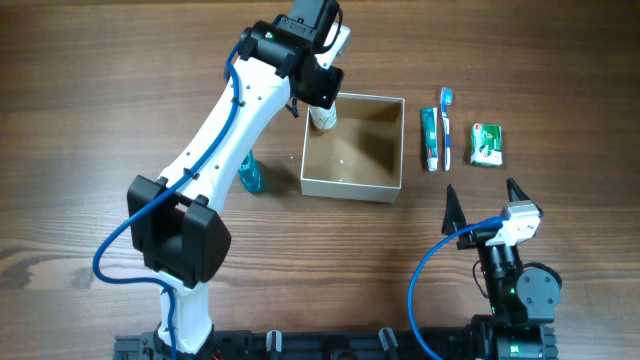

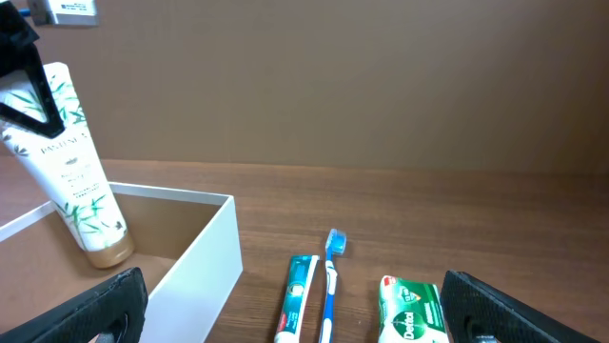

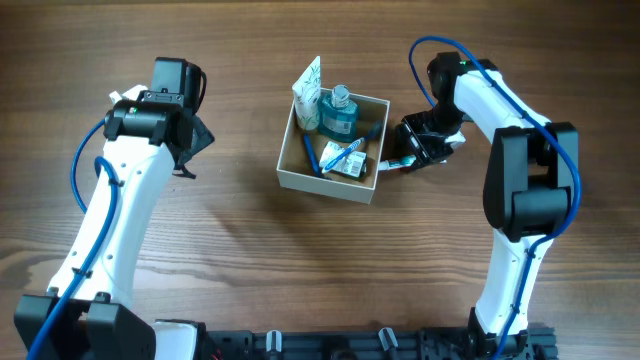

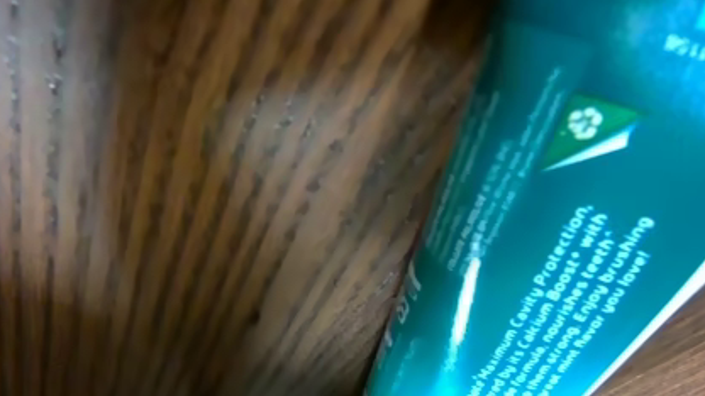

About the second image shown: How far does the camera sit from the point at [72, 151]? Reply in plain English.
The point at [72, 151] sits about 29cm away.
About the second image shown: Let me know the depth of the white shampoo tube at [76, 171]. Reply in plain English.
Its depth is about 30cm.
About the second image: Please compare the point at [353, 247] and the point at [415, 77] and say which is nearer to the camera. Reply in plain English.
Should be the point at [353, 247].
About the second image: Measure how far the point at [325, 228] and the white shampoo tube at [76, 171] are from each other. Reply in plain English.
I get 30cm.
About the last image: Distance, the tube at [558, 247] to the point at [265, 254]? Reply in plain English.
The distance is about 3cm.
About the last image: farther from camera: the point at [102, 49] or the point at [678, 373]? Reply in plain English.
The point at [678, 373] lies farther out.
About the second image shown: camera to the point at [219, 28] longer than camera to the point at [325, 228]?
Yes
